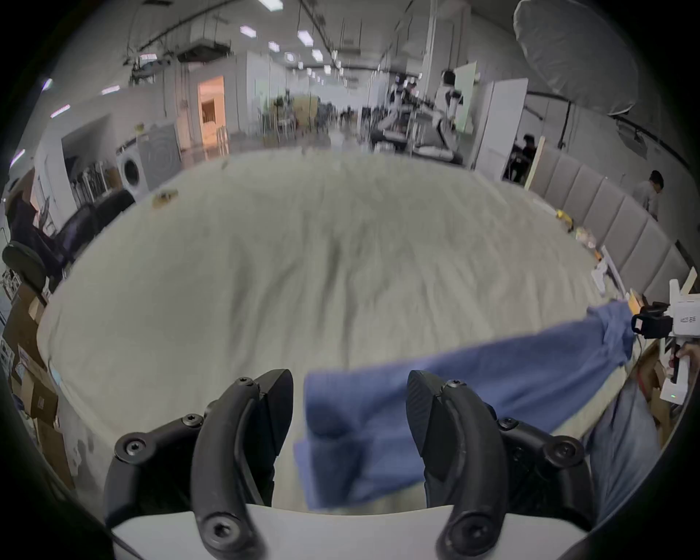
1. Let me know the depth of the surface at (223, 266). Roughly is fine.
The surface at (223, 266) sits about 27 centimeters away.
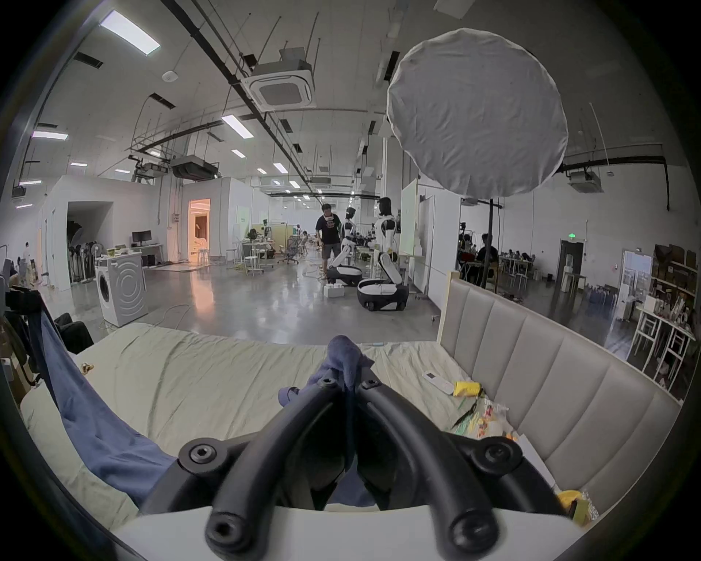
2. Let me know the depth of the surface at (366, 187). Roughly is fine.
The surface at (366, 187) sits about 677 centimeters away.
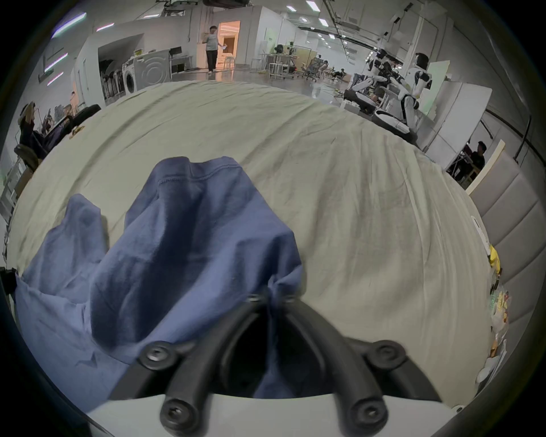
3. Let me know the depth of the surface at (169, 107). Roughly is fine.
The surface at (169, 107) sits about 29 centimeters away.
